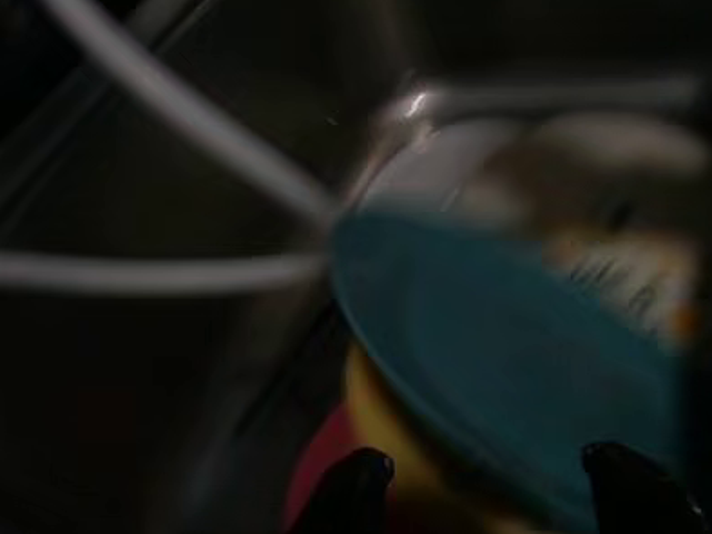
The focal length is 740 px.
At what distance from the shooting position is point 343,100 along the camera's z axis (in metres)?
0.512

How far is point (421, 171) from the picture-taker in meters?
0.491

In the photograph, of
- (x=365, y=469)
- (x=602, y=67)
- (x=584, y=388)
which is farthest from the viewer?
(x=602, y=67)

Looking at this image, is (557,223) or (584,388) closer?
(584,388)

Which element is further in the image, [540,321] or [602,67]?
[602,67]

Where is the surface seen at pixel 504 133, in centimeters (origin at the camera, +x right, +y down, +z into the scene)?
(9.9, -8.8, 49.1)

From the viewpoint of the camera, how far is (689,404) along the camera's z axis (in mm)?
271

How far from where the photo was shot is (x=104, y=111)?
1.179 ft

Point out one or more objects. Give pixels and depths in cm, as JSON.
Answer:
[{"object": "yellow floral plate", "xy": [384, 431], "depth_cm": 28.0}]

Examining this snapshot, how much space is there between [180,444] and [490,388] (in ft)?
0.682

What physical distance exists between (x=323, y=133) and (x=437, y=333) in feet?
0.871

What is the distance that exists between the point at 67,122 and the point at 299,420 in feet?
0.589

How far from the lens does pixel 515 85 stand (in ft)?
1.691

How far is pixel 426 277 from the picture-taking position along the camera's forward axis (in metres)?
0.286

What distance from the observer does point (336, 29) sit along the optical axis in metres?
0.496

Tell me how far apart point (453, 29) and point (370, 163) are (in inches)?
4.16

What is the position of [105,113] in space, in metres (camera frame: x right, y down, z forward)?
(-0.114, -0.070, 0.360)

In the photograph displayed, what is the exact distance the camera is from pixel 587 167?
0.439 metres
